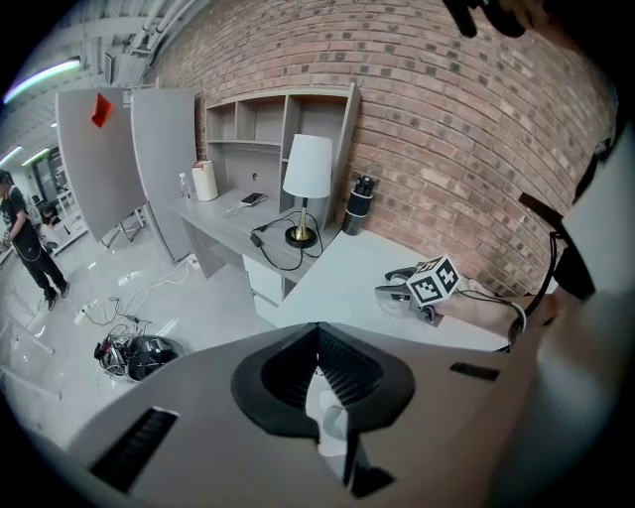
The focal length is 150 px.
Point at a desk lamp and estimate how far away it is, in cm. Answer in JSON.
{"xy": [308, 179], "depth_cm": 41.4}
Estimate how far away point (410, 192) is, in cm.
56.0
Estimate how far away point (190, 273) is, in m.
1.159
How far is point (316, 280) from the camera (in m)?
0.449
